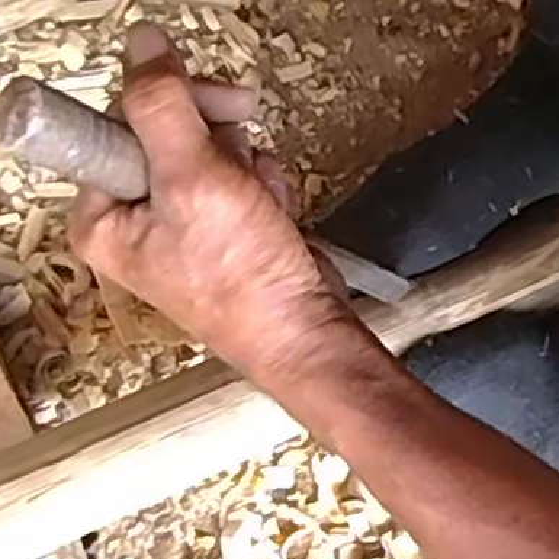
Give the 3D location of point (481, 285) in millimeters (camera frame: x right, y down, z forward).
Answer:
(107, 3, 470)

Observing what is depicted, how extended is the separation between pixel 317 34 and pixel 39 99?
32.6 centimetres

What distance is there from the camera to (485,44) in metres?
0.560

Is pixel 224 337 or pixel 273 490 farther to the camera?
pixel 273 490

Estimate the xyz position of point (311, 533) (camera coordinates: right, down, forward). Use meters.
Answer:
(0.018, 0.144, 0.498)

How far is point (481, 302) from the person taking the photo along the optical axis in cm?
46.9

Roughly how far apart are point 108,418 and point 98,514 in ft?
0.154

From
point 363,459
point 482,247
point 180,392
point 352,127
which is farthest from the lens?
point 352,127

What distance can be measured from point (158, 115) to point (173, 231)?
39 mm

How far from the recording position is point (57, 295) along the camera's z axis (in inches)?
20.43

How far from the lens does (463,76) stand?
0.560 meters

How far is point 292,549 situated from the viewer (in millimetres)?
495

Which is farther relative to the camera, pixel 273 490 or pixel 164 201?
pixel 273 490

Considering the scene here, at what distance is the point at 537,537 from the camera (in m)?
0.271

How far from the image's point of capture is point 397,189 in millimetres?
490

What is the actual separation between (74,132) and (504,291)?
27.2 centimetres

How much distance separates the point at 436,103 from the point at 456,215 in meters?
0.117

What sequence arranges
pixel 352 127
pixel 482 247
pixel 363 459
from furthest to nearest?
pixel 352 127 → pixel 482 247 → pixel 363 459

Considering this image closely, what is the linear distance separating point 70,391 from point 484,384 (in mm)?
232

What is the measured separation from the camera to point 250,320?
30.3cm

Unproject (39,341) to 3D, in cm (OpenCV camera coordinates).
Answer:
(-13.9, 3.6, 50.8)

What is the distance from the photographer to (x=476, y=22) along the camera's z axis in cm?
56.4

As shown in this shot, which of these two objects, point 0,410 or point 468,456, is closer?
point 468,456
